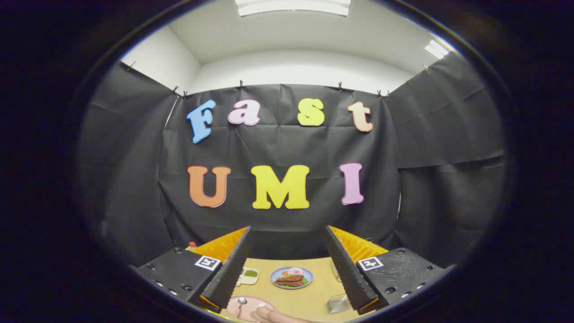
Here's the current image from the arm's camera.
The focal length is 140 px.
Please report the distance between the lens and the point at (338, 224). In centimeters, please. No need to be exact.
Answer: roughly 82 centimeters
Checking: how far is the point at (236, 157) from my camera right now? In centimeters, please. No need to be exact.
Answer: roughly 89 centimeters
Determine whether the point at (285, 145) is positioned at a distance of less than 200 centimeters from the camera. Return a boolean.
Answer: true
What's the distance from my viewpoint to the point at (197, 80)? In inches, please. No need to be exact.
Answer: roughly 45 inches
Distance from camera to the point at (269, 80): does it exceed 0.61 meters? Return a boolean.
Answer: true
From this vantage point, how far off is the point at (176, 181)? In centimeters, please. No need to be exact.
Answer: roughly 78 centimeters
